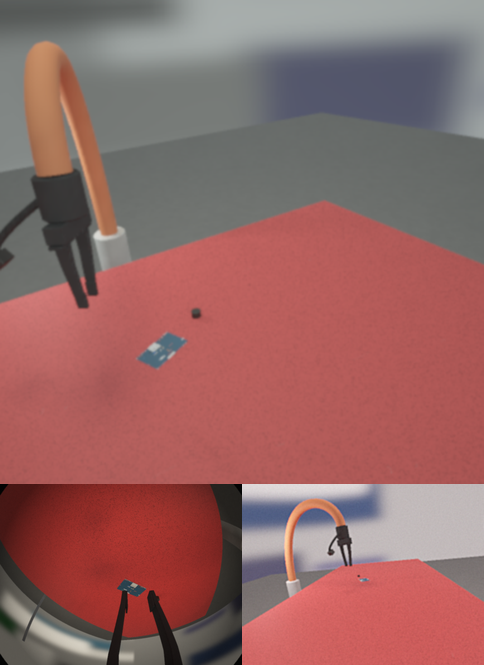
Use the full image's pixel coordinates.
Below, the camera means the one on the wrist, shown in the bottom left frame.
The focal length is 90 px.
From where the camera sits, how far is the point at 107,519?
16.5 cm

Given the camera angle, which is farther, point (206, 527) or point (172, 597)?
point (172, 597)

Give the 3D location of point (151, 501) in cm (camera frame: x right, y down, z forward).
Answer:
(6.2, -14.7, 13.2)

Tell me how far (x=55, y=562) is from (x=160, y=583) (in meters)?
0.361

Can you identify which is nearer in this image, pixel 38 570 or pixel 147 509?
pixel 147 509

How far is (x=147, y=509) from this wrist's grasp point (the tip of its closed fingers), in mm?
167

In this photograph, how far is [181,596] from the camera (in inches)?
12.40

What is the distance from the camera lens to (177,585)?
276 mm

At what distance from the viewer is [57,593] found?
36.7 cm

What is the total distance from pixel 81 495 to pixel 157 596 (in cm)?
38.7

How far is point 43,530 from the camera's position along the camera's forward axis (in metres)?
0.174

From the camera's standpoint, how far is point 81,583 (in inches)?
11.79

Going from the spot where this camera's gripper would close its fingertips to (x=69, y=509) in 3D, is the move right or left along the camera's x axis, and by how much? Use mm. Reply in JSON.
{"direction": "left", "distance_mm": 146}

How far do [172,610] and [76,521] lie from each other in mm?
543

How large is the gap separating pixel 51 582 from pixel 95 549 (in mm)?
289

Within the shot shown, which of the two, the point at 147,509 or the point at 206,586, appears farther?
the point at 206,586

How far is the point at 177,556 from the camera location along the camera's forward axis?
0.207m

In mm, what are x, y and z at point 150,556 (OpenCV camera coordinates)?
(75, -45, 216)

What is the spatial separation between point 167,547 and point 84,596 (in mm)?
351

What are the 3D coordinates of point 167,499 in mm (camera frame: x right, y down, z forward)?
(95, -155, 123)

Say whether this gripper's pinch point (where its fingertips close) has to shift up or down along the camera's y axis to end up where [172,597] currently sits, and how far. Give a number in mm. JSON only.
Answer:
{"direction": "down", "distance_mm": 63}

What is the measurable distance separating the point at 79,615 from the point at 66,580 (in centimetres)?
34.6

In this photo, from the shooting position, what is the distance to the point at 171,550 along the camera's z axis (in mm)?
198

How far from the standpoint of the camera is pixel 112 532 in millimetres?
184

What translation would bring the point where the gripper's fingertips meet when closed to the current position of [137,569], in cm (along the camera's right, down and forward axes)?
(2.0, -4.4, 11.0)
